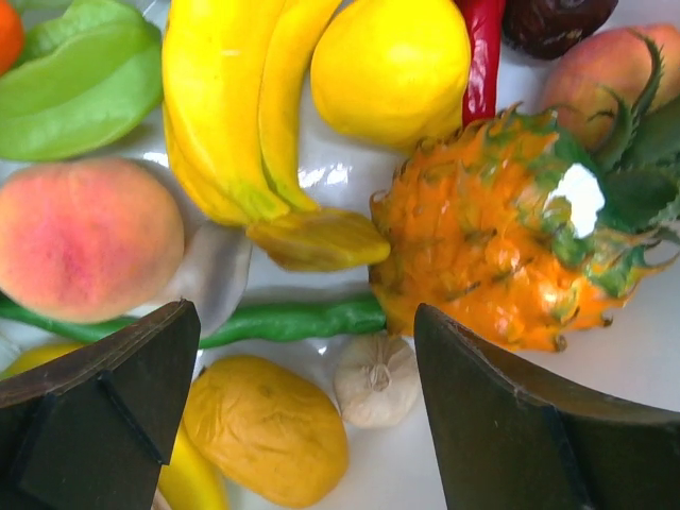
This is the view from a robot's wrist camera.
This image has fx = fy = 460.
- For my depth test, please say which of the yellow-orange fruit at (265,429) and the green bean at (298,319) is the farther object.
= green bean
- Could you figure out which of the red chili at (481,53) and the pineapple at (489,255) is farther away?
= red chili
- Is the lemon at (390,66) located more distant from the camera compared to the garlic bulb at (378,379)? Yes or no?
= no
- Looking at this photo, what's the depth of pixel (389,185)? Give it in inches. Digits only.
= 9.7
